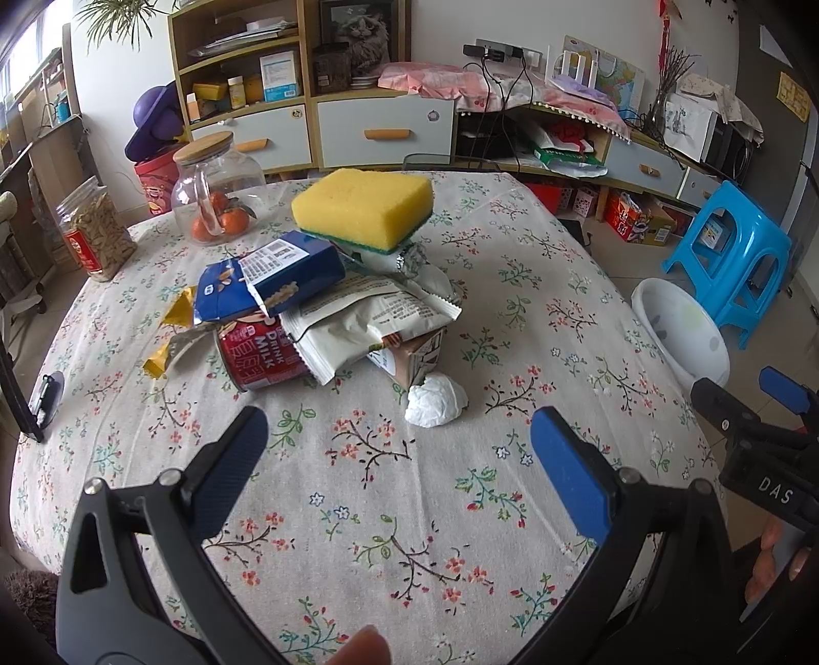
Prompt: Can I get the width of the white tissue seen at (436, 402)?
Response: around 4.1 cm

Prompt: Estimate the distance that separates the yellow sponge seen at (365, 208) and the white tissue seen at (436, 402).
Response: around 12.7 cm

